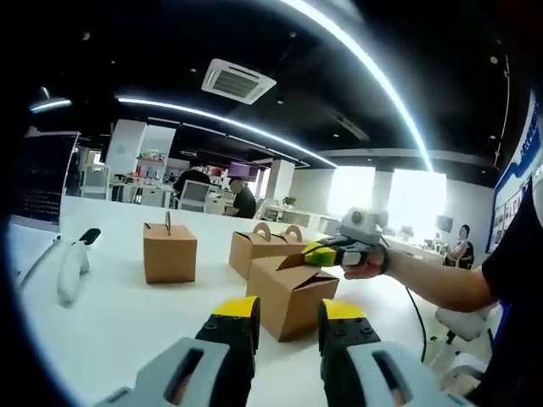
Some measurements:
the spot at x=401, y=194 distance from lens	387.4 centimetres
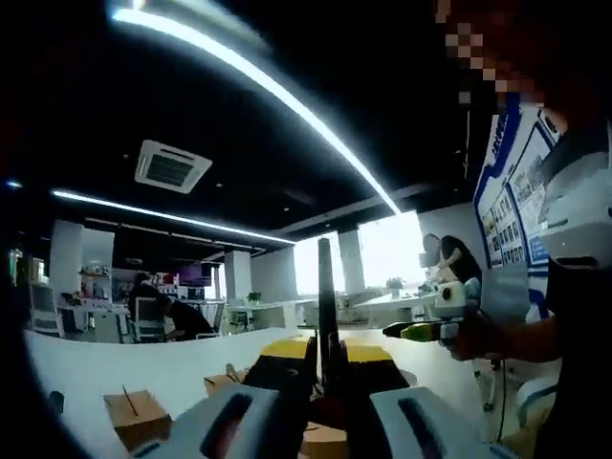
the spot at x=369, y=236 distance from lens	485.6 centimetres
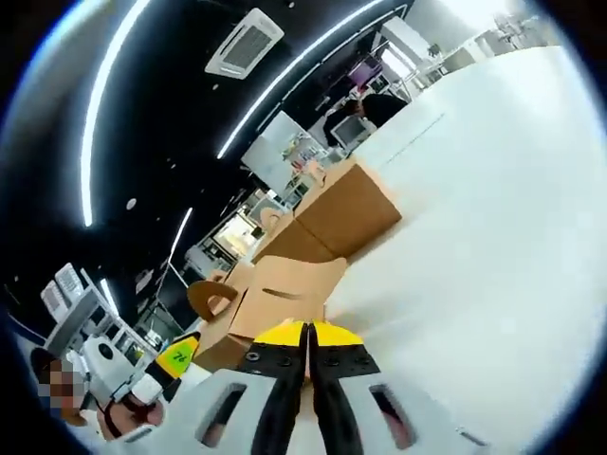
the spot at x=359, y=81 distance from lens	234.1 centimetres
